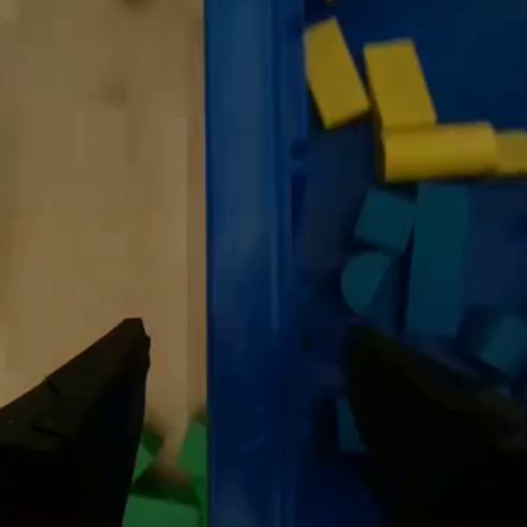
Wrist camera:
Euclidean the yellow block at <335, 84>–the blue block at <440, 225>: 104 millimeters.
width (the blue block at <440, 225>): 28 millimeters.
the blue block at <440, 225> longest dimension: 88 millimeters.
